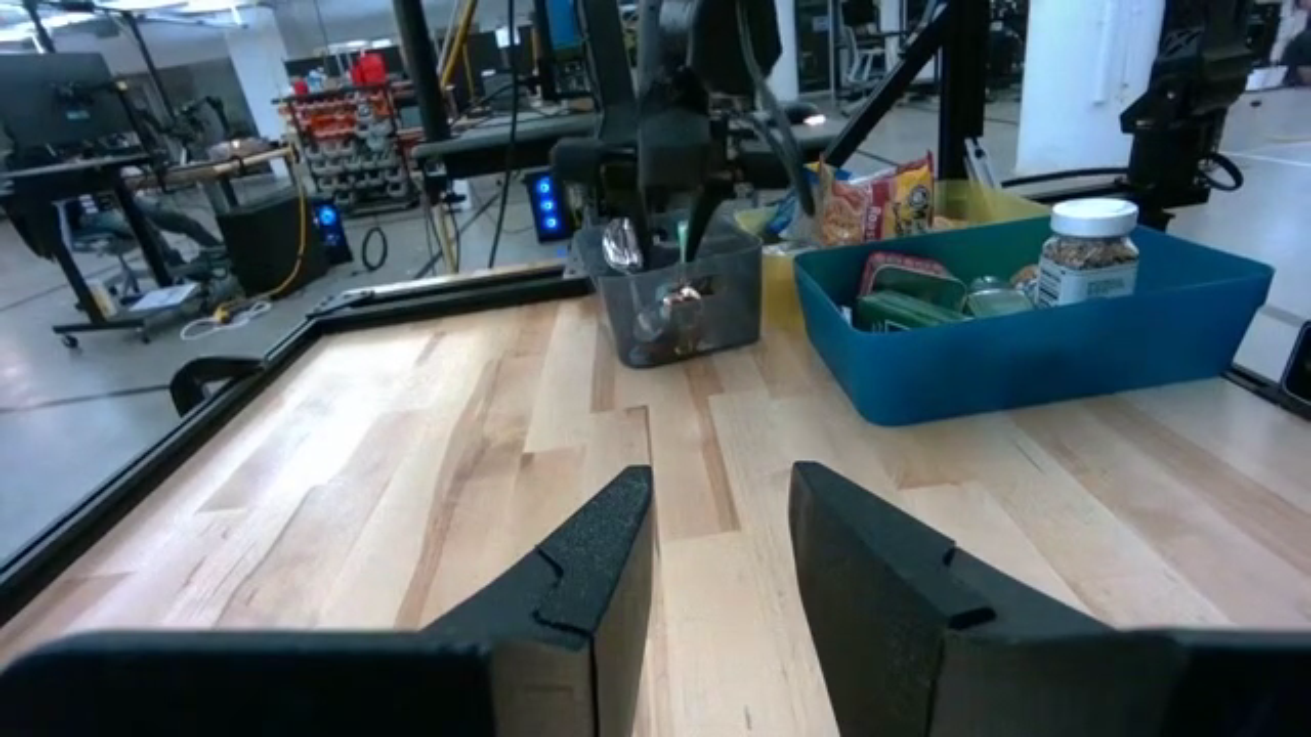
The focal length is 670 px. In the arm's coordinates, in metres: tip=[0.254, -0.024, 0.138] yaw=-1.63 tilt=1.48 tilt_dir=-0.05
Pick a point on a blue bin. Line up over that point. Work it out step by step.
Blue bin: pixel (1103, 347)
Going straight down, the gripper lands: below the image
Gap right in the image ≈ 0.239 m
Gap up in the image ≈ 0.274 m
Image right, in the arm's axes = (cos(yaw), sin(yaw)) = (cos(-1.63), sin(-1.63)) = (-0.059, -0.998)
Image up, in the arm's axes = (-sin(yaw), cos(yaw)) = (0.998, -0.059)
Move = gap right * image right + gap up * image up = 0.239 * (-0.059, -0.998) + 0.274 * (0.998, -0.059) = (0.259, -0.255) m
Goal = tip + move = (0.254, -0.024) + (0.259, -0.255) = (0.513, -0.279) m
Length of the move = sqrt(0.259^2 + (-0.255)^2) = 0.363 m
Lined up before moving (within 0.02 m)? 0.363 >= 0.02, so no
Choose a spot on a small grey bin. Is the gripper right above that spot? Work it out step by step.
Small grey bin: pixel (662, 330)
Going straight down, the gripper lands: below the image
Gap right in the image ≈ -0.028 m
Gap up in the image ≈ 0.406 m
Image right, in the arm's axes = (cos(yaw), sin(yaw)) = (cos(-1.63), sin(-1.63)) = (-0.059, -0.998)
Image up, in the arm's axes = (-sin(yaw), cos(yaw)) = (0.998, -0.059)
Move = gap right * image right + gap up * image up = -0.028 * (-0.059, -0.998) + 0.406 * (0.998, -0.059) = (0.407, 0.004) m
Goal = tip + move = (0.254, -0.024) + (0.407, 0.004) = (0.661, -0.020) m
Length of the move = sqrt(0.407^2 + 0.004^2) = 0.407 m
Lined up (within 0.02 m)? 0.407 >= 0.02, so no
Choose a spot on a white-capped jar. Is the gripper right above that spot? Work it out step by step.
White-capped jar: pixel (1090, 252)
Going straight down, the gripper lands: below the image
Gap right in the image ≈ 0.242 m
Gap up in the image ≈ 0.302 m
Image right, in the arm's axes = (cos(yaw), sin(yaw)) = (cos(-1.63), sin(-1.63)) = (-0.059, -0.998)
Image up, in the arm's axes = (-sin(yaw), cos(yaw)) = (0.998, -0.059)
Move = gap right * image right + gap up * image up = 0.242 * (-0.059, -0.998) + 0.302 * (0.998, -0.059) = (0.287, -0.259) m
Goal = tip + move = (0.254, -0.024) + (0.287, -0.259) = (0.541, -0.283) m
Length of the move = sqrt(0.287^2 + (-0.259)^2) = 0.387 m
Lined up (within 0.02 m)? 0.387 >= 0.02, so no
